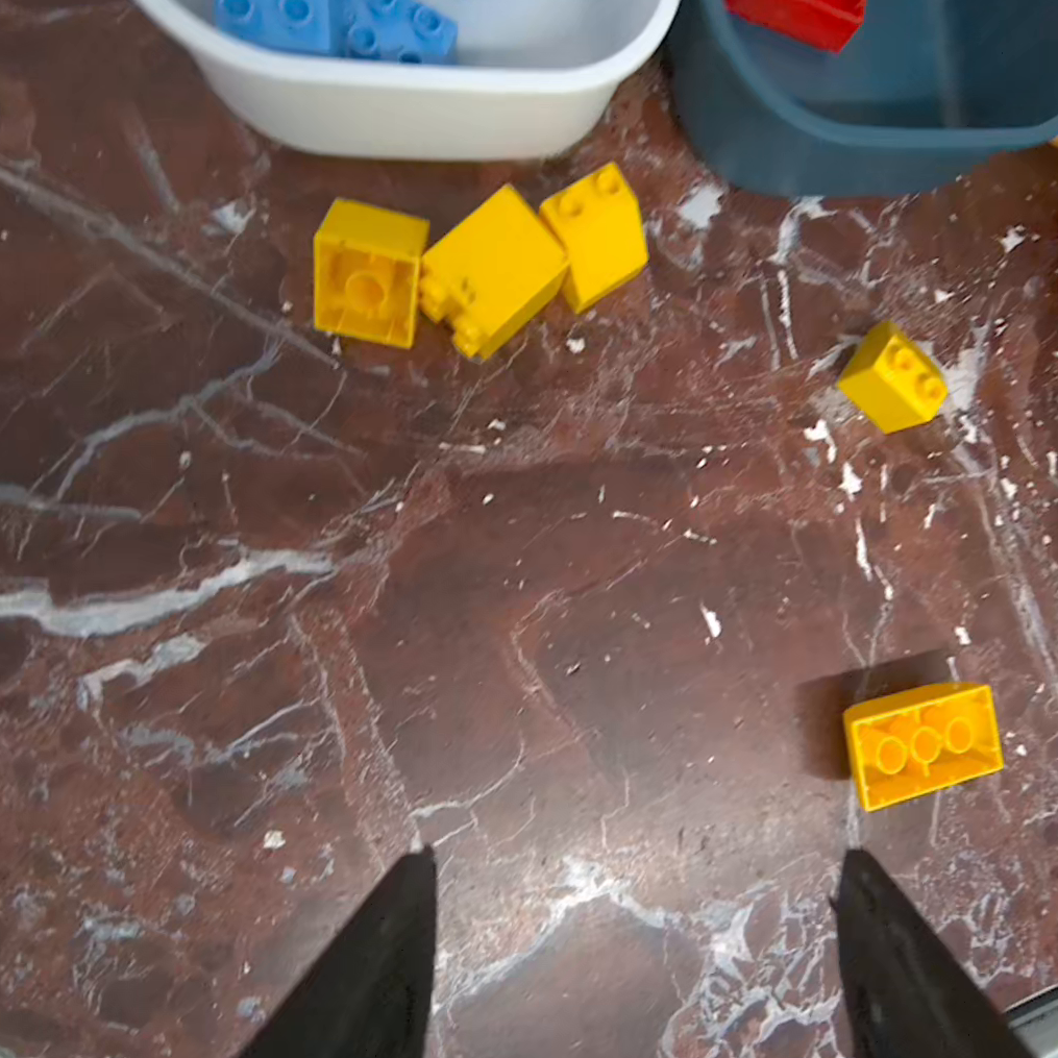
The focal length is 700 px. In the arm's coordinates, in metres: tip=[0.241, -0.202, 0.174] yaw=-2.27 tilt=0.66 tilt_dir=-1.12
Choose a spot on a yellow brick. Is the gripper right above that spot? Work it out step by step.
Yellow brick: at (496, 266)
Going straight down, the gripper lands at: (498, 704)
Offset right in the image: about -0.007 m
Offset up in the image: about 0.136 m
Image right, in the arm's axes = (cos(yaw), sin(yaw)) = (cos(-2.27), sin(-2.27)) = (-0.644, -0.765)
Image up, in the arm's axes = (-sin(yaw), cos(yaw)) = (0.765, -0.644)
Move = offset right * image right + offset up * image up = -0.007 * (-0.644, -0.765) + 0.136 * (0.765, -0.644) = (0.109, -0.082) m
Goal = tip + move = (0.241, -0.202) + (0.109, -0.082) = (0.350, -0.284) m
Length of the move = sqrt(0.109^2 + (-0.082)^2) = 0.136 m
Lined up (within 0.02 m)? 0.136 >= 0.02, so no
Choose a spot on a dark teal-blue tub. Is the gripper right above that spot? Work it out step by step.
Dark teal-blue tub: at (962, 74)
Going straight down, the gripper lands at: (498, 704)
Offset right in the image: about 0.201 m
Offset up in the image: about 0.253 m
Image right, in the arm's axes = (cos(yaw), sin(yaw)) = (cos(-2.27), sin(-2.27)) = (-0.644, -0.765)
Image up, in the arm's axes = (-sin(yaw), cos(yaw)) = (0.765, -0.644)
Move = offset right * image right + offset up * image up = 0.201 * (-0.644, -0.765) + 0.253 * (0.765, -0.644) = (0.064, -0.317) m
Goal = tip + move = (0.241, -0.202) + (0.064, -0.317) = (0.305, -0.519) m
Length of the move = sqrt(0.064^2 + (-0.317)^2) = 0.323 m
Lined up (within 0.02 m)? 0.323 >= 0.02, so no
